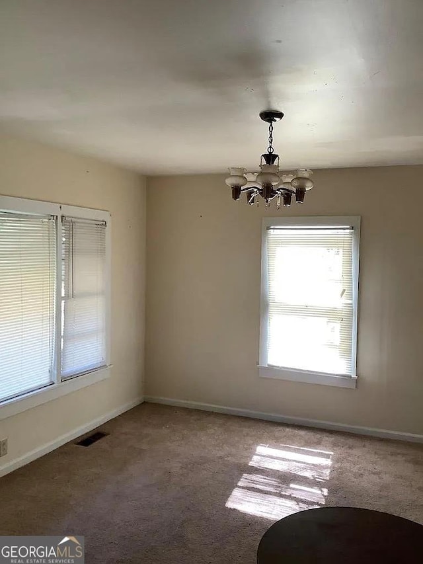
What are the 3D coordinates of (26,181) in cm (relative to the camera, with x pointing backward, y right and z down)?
(-354, -140, -76)

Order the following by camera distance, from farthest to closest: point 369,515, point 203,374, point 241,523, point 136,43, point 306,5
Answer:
point 203,374, point 241,523, point 369,515, point 136,43, point 306,5

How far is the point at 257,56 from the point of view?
1.92m

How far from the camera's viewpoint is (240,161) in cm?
416

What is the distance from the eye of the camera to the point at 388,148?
3545mm

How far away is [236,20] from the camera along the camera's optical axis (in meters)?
1.62

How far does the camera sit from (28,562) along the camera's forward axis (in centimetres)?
250

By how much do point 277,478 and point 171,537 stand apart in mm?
1055

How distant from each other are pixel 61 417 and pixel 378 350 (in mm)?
2897

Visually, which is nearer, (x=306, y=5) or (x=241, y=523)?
(x=306, y=5)

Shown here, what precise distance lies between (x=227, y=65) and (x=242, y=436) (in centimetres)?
329

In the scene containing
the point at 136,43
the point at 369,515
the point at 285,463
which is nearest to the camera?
the point at 136,43

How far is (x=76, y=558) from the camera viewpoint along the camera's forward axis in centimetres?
255

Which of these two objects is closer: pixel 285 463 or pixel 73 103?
pixel 73 103

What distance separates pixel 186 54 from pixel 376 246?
2941 millimetres

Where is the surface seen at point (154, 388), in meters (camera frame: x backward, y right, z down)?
(-5.28, -0.65, 1.20)

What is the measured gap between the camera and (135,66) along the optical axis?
2.04 meters

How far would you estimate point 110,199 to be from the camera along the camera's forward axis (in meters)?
4.54

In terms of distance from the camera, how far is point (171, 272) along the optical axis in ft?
16.8

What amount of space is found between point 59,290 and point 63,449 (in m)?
1.33

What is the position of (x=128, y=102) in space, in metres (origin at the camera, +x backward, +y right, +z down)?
(-2.56, -0.45, -0.98)

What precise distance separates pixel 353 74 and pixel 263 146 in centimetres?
151

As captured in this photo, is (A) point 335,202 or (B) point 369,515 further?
(A) point 335,202
